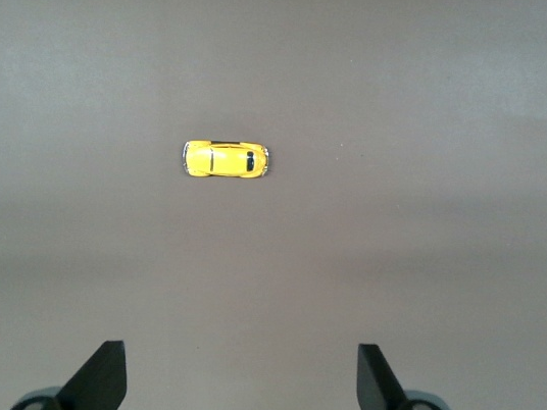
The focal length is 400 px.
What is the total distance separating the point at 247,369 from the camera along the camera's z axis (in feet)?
1.99

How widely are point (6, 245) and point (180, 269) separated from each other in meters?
0.25

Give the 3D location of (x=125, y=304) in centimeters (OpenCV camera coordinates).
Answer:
(-22.0, 14.8, 58.0)

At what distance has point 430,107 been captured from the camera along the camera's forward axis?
530mm

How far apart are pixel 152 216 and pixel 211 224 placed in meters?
0.08

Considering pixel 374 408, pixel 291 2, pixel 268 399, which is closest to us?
pixel 374 408

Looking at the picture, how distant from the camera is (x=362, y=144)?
0.54m

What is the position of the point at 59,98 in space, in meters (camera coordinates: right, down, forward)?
(-0.282, -0.141, 0.517)

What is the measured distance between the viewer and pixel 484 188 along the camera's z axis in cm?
55.5

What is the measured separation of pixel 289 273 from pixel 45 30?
457mm

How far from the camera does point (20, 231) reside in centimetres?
55.3

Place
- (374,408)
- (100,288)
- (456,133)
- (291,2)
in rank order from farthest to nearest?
1. (100,288)
2. (456,133)
3. (291,2)
4. (374,408)

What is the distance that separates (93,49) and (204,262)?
32.0 cm

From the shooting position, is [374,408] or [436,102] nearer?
[374,408]

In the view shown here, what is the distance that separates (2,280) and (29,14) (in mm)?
370

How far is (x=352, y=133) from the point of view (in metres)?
0.54

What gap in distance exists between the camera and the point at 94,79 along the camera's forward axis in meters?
0.51

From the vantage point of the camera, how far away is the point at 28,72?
0.51 m

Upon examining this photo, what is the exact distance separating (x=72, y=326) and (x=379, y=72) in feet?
1.87

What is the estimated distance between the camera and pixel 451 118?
0.53m

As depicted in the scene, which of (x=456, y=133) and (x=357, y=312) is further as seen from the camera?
(x=357, y=312)

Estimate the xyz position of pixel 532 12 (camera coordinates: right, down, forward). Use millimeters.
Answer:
(333, -247, 508)
